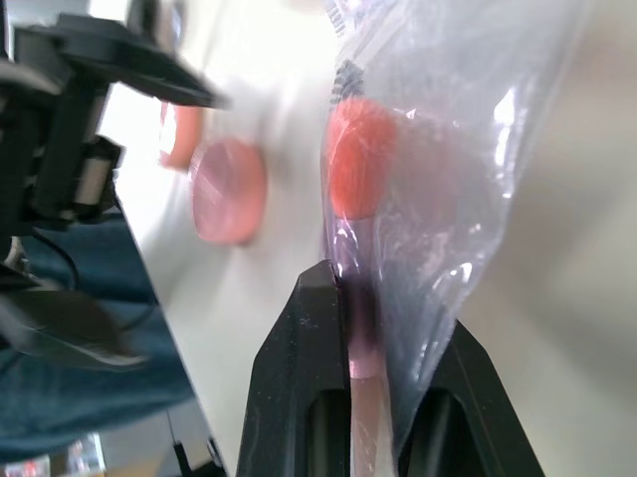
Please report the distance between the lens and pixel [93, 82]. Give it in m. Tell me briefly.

I'd say 0.138 m.

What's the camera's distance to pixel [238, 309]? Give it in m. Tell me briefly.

The depth is 0.210 m.

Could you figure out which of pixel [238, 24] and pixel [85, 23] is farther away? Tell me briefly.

Pixel [238, 24] is more distant.

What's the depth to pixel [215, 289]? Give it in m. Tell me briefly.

0.232 m or so.

